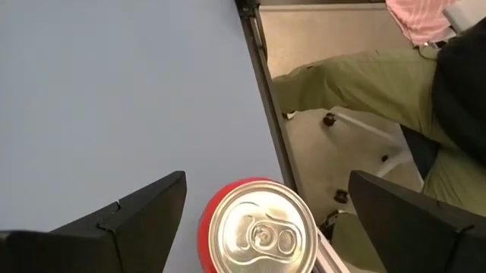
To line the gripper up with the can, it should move 0.4 cm to the left and 2.8 cm down.
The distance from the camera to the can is 12.1 cm.
